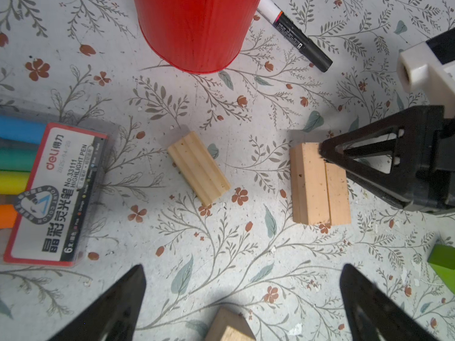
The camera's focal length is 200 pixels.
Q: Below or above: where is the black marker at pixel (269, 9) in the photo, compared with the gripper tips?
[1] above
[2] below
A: 1
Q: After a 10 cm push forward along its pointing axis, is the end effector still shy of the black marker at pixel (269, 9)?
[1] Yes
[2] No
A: 1
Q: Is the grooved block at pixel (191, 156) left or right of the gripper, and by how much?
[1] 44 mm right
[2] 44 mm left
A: 2
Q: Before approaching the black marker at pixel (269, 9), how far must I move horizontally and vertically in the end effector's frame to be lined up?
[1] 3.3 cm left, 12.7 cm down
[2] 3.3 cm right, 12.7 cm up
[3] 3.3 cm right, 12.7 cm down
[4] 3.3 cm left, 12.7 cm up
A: 2
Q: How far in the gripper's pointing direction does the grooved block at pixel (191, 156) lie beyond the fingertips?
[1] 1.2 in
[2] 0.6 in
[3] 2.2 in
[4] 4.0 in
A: 4
